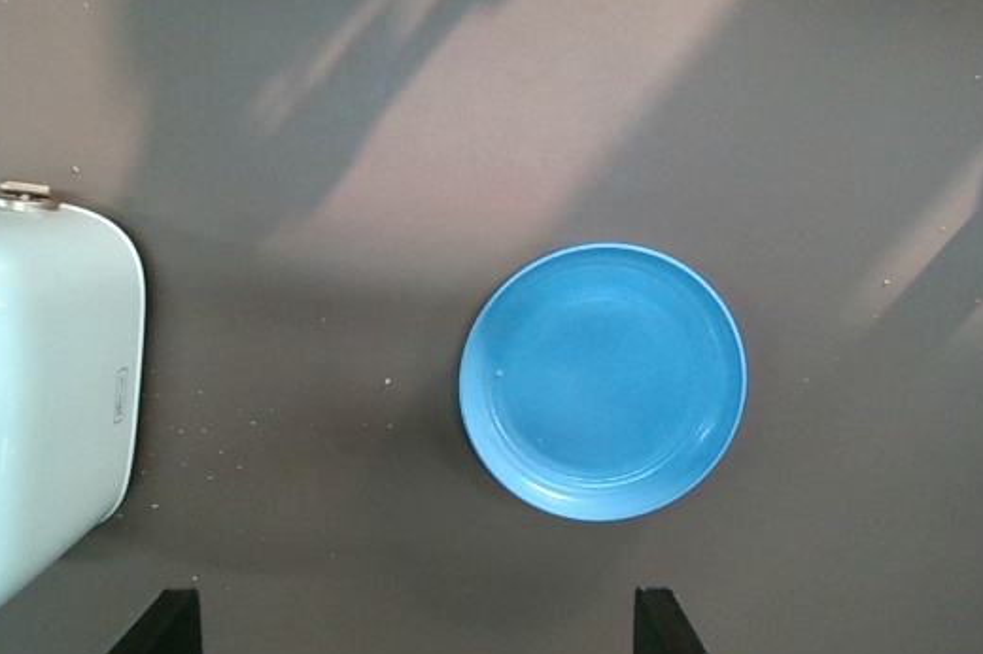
**Question:** Of the right or left border of the picture, which does the white toaster sit nearer to?
**Answer:** left

**Question:** Is the white toaster more or less of a hazard to an arm working on the right side of the view than to one on the left?
**Answer:** less

